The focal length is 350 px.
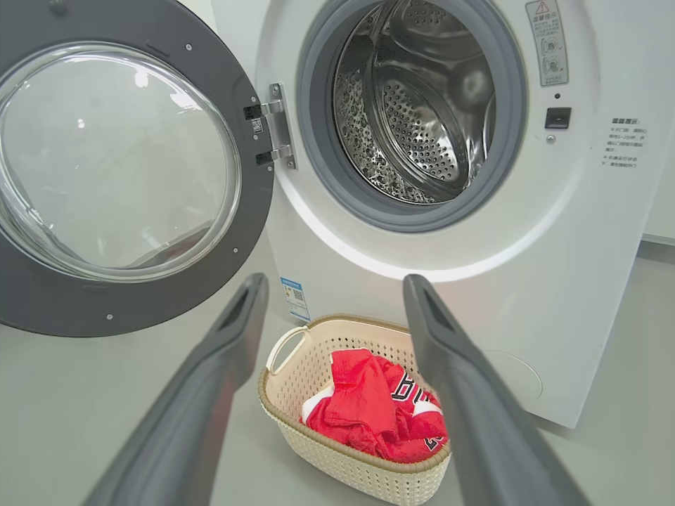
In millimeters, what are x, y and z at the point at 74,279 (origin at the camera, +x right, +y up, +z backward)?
(-297, -29, -369)

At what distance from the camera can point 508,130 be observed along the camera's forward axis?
1.238 feet

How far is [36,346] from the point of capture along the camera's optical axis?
829 millimetres

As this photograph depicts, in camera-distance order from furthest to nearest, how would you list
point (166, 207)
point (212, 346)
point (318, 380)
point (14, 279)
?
point (318, 380)
point (166, 207)
point (14, 279)
point (212, 346)

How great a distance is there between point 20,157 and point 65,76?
91mm

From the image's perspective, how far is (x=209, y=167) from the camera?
1.478 feet

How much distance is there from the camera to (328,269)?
605 millimetres

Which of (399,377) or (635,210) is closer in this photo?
(635,210)

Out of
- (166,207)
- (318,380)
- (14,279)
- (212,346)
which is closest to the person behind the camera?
(212,346)

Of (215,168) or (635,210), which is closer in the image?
(635,210)

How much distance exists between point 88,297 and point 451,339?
0.44 metres

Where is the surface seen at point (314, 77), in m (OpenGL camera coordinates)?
(-0.030, 0.221, -0.451)

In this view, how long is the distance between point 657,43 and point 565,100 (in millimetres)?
75

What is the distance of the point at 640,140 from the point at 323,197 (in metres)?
0.37

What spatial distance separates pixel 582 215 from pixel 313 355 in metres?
0.42

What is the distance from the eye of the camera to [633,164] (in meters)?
0.32

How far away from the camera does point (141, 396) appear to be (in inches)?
25.16

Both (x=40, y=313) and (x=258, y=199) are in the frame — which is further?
(x=258, y=199)

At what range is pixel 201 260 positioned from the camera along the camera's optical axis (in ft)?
1.56

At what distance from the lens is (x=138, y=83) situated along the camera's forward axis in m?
0.38

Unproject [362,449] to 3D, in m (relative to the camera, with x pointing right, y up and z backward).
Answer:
(0.030, -0.242, -0.406)

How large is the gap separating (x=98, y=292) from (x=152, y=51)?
283mm

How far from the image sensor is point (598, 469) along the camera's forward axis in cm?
44.3
